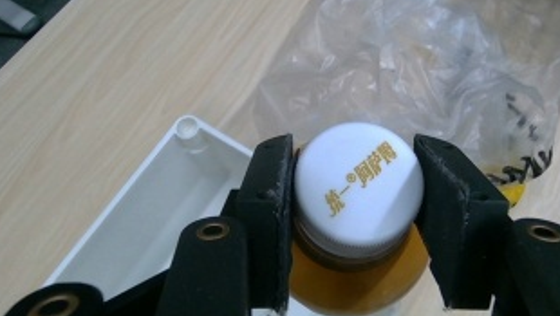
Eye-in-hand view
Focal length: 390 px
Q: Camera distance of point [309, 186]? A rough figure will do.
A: approx. 9 cm
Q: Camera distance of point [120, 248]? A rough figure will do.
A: approx. 31 cm
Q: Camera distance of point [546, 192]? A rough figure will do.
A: approx. 33 cm
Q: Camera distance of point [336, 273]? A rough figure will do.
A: approx. 10 cm
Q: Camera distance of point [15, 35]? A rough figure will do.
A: approx. 136 cm
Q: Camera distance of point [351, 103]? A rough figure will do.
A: approx. 27 cm
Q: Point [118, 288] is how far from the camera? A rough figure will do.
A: approx. 34 cm
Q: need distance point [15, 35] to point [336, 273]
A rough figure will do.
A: approx. 160 cm
